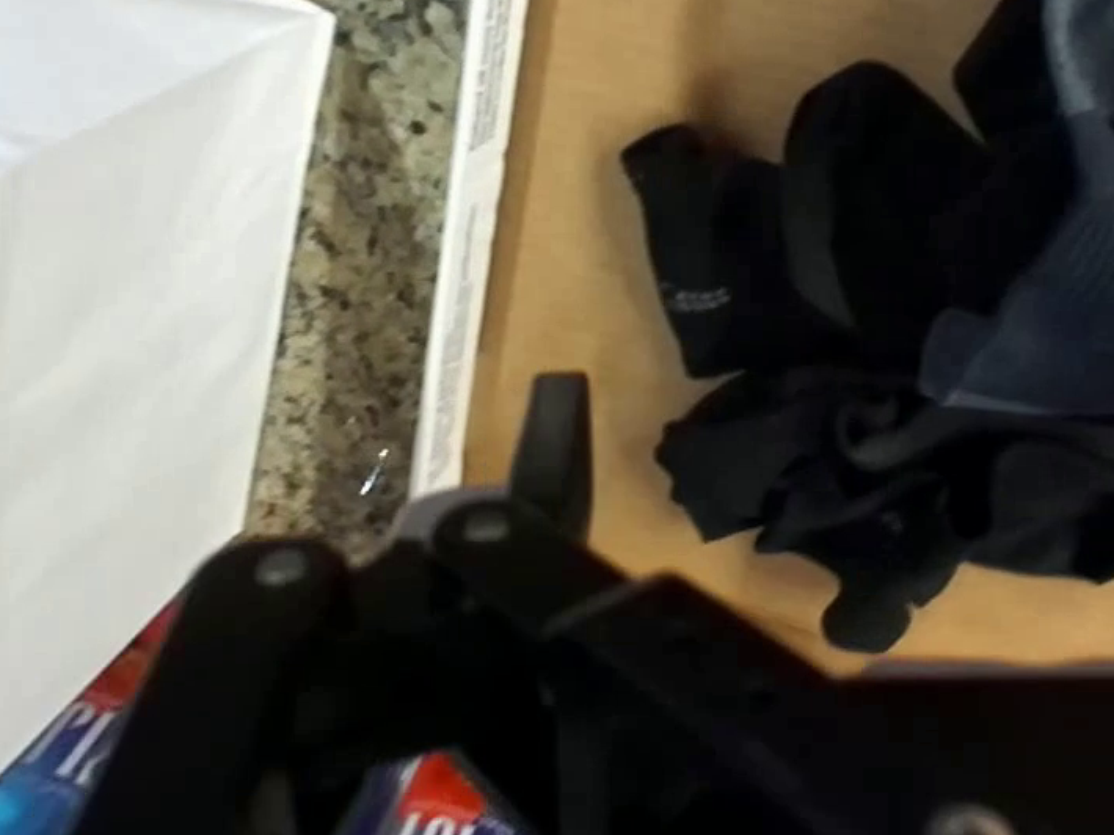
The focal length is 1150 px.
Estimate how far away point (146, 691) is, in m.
0.09
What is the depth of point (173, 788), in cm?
8.1
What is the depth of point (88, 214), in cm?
29.1
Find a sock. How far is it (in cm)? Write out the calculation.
Position in the image: (746, 324)
Endpoints: (680, 125), (764, 365)
Apparent size = √((764 − 680)² + (365 − 125)²) = 254 px
True size ≈ 8.3 cm
Distance from the camera = focal length × true size / apparent size = 1150 × 8.3 / 254 = 37.6 cm
